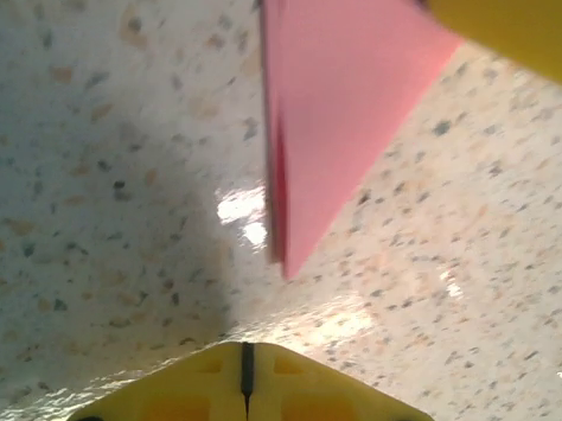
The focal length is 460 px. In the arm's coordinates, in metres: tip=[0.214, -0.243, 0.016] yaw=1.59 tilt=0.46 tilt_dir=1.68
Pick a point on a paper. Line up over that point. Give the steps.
Paper: at (338, 70)
Spot straight below the gripper: (232, 344)
Gap right in the image ≈ 0.021 m
Gap up in the image ≈ 0.057 m
Image right, in the arm's axes = (cos(yaw), sin(yaw)) = (cos(1.59), sin(1.59)) = (-0.019, 1.000)
Image up, in the arm's axes = (-sin(yaw), cos(yaw)) = (-1.000, -0.019)
Move = gap right × image right + gap up × image up = 0.021 × (-0.019, 1.000) + 0.057 × (-1.000, -0.019) = (-0.057, 0.020) m
Goal = tip + move = (0.214, -0.243) + (-0.057, 0.020) = (0.157, -0.223) m
Distance to move = √((-0.057)² + 0.020²) = 0.060 m
Lined up before moving (within 0.02 m)? 0.060 ≥ 0.02, so no
